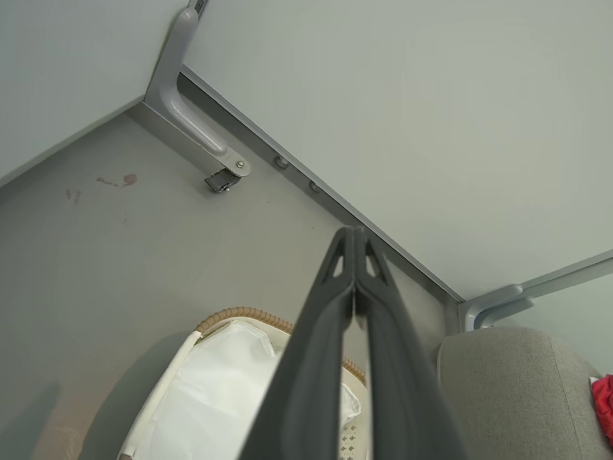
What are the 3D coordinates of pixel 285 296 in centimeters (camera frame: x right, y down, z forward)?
(-3.9, 13.1, 62.5)

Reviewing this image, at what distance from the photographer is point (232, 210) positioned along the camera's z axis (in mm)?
644

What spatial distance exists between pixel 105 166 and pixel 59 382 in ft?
1.059

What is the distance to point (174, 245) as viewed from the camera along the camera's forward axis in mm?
547

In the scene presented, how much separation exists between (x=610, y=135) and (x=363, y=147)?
1.480 feet

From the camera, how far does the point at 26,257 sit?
0.429 m

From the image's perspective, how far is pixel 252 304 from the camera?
580 mm

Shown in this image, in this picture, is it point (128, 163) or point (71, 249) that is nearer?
point (71, 249)

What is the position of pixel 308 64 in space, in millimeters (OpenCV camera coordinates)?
(5, -301, 554)

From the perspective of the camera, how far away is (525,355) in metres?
0.495

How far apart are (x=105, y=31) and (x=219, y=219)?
34.3 cm

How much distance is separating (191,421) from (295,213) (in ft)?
1.513

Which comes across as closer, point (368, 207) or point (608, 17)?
point (608, 17)

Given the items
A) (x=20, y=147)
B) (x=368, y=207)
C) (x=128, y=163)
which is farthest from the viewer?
(x=368, y=207)

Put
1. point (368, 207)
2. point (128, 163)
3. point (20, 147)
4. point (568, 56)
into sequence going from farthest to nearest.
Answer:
point (368, 207)
point (128, 163)
point (568, 56)
point (20, 147)

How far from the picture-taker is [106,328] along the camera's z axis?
0.445 meters

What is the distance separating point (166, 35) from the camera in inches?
17.62

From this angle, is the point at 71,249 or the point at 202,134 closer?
the point at 71,249

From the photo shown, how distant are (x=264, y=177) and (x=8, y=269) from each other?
45.7 centimetres

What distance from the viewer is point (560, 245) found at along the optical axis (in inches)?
25.63

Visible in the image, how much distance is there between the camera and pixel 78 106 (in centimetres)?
40.2

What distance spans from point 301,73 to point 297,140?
0.459 feet

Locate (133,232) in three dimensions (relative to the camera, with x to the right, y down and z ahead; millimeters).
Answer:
(-270, 4, 520)
